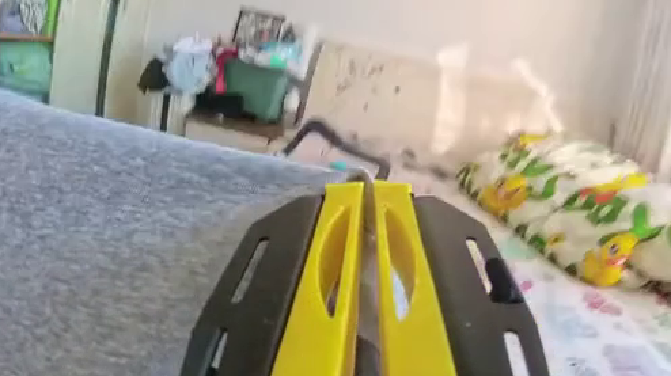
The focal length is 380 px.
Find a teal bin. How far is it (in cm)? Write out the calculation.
Position in the image: (261, 90)
Endpoints: (249, 113), (259, 65)
Apparent size = √((259 - 249)² + (113 - 65)²) = 49 px
Actual size ≈ 33.2 cm
Distance from the camera = focal length × actual size / apparent size = 380 × 33.2 / 49 = 257.5 cm
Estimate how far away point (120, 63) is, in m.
2.65
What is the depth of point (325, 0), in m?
2.70
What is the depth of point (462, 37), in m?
2.65
